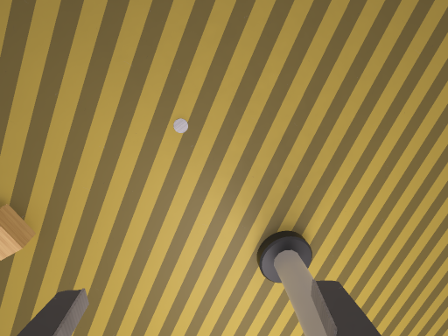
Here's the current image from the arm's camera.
Q1. Is the separation between the coin and the tool tip below 400 mm? Answer yes or no.
A1. yes

Q2. How far left or right, up or down, and forward or back must the fingertips move to reach the spot at (x=304, y=59)?
A2. 121 mm to the right, 85 mm up, 313 mm forward

Q3. how far till the fingertips are even with the block
A3. about 226 mm

Q4. Does the end effector need a leftward or rightward shift to align with the block?
A4. left

Q5. Check the distance from my fingertips to the spot at (x=76, y=99).
A5. about 321 mm

Q6. What's the sideways correction so the jaws line up with the spot at (x=145, y=167)?
A6. 95 mm to the left

